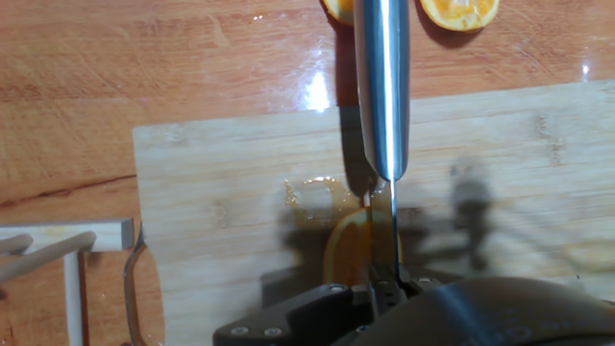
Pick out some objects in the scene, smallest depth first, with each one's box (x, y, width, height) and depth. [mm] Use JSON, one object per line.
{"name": "orange slice", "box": [323, 207, 61, 79], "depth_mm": 270}
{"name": "wooden cutting board", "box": [134, 81, 481, 264], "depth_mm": 293}

